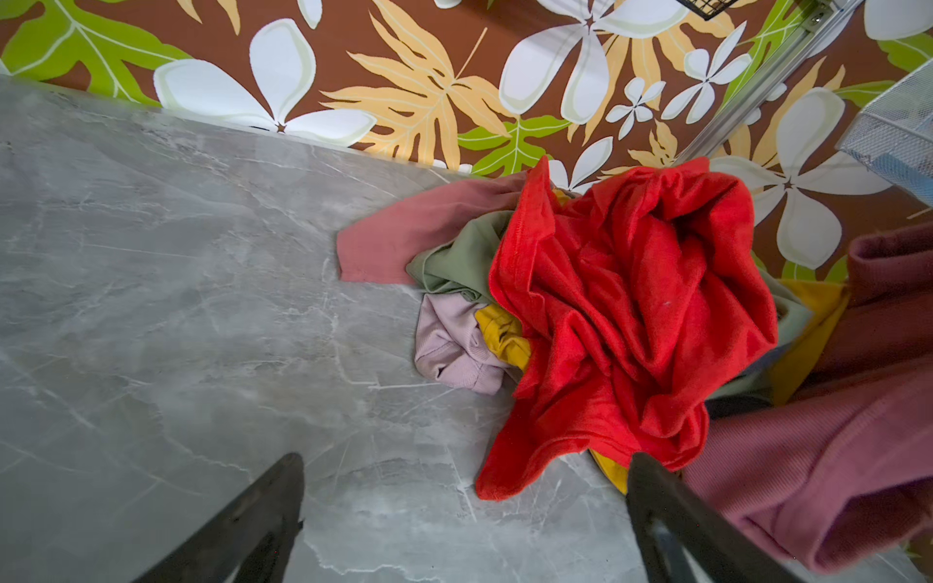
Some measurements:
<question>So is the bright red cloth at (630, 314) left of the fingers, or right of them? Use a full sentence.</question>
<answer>Horizontally, the bright red cloth at (630, 314) is offset from the gripper to the right.</answer>
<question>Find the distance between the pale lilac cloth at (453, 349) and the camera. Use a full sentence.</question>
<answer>The distance from the camera to the pale lilac cloth at (453, 349) is 11.6 in.</answer>
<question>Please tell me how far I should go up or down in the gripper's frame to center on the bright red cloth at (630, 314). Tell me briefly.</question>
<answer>Shift 1.1 in down.</answer>
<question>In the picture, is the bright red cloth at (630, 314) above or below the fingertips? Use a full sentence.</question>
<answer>The bright red cloth at (630, 314) appears above the fingertips in the picture.</answer>
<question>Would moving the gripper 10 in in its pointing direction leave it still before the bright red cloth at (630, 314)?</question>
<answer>nope</answer>
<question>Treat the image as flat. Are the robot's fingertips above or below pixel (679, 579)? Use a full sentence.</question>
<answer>In the image, the robot's fingertips are above pixel (679, 579).</answer>
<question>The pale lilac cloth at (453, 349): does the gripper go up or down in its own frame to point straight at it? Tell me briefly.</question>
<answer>Move the gripper down.</answer>
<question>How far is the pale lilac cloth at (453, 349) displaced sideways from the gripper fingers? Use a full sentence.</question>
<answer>For the fingers to line up with the pale lilac cloth at (453, 349), the hand should shift 0.3 in to the left.</answer>
